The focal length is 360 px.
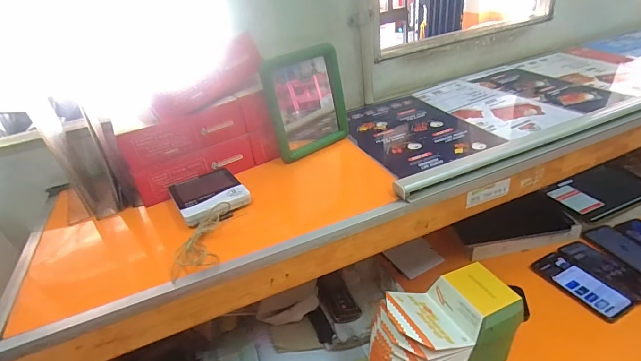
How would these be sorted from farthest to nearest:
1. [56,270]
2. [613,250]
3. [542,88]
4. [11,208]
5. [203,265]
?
[613,250] > [542,88] > [11,208] > [56,270] > [203,265]

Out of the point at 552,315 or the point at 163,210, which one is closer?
the point at 163,210

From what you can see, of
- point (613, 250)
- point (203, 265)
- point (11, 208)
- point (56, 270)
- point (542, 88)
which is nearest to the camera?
point (203, 265)

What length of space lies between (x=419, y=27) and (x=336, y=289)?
238.8 centimetres

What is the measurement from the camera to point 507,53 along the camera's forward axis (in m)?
0.909

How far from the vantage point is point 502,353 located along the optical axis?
574 mm

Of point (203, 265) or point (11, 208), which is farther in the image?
point (11, 208)

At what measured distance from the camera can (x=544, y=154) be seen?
0.537 metres

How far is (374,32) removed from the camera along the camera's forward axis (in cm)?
73.2

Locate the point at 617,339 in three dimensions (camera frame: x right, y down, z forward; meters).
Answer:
(0.646, 0.346, 0.792)

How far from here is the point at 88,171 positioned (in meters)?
0.525

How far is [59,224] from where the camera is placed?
20.65 inches

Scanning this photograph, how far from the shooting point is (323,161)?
64.8cm

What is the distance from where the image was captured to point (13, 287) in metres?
0.427

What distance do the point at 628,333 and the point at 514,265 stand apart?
0.265 metres

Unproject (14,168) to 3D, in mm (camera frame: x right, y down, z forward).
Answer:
(-539, -20, 644)

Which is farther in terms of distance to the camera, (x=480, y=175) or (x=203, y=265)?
(x=480, y=175)

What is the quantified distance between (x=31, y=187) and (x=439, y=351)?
29.34 inches

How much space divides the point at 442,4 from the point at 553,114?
225.2 centimetres

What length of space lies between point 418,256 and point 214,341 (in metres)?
0.495

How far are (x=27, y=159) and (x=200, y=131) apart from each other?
369 millimetres

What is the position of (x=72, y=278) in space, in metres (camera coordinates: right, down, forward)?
(-0.348, 0.137, 0.512)

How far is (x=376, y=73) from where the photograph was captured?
766 mm
